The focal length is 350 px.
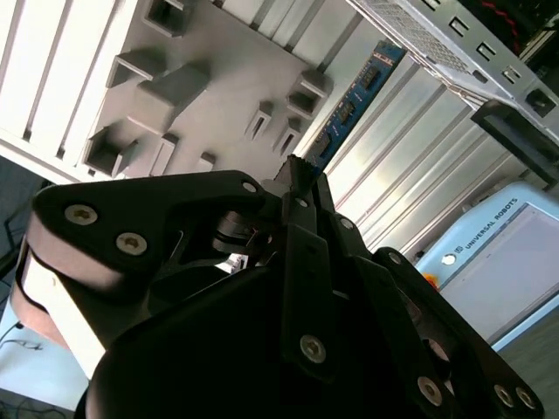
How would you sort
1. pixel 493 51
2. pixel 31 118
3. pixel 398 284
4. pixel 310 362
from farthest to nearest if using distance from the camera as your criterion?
pixel 31 118 → pixel 493 51 → pixel 398 284 → pixel 310 362

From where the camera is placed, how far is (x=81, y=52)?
35.3 centimetres

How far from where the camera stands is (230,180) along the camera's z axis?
11.7 cm

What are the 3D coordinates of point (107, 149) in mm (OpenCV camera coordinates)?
(-198, -66, 399)

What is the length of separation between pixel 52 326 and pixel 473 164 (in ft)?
1.445

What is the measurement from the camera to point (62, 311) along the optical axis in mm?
74

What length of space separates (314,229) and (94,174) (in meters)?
0.396

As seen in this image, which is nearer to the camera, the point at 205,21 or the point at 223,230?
the point at 223,230

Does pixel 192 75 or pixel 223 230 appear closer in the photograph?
pixel 223 230

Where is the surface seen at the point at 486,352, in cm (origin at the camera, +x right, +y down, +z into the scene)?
(5.9, 4.1, 9.7)

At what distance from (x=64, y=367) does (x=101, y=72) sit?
5.977ft

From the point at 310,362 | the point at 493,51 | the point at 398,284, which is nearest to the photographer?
the point at 310,362

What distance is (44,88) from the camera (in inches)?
14.68

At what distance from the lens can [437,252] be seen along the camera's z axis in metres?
0.426

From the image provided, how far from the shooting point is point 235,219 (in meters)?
0.116

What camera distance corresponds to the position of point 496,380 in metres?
0.088

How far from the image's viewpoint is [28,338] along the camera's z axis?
1.569m

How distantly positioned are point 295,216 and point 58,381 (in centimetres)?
214.2

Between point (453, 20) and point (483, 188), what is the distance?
295mm

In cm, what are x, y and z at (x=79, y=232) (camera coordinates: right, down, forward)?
(-4.1, 0.5, 7.1)

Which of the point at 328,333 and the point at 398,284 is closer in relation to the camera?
the point at 328,333

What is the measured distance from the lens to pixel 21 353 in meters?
1.620

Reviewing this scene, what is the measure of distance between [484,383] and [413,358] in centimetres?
2.6
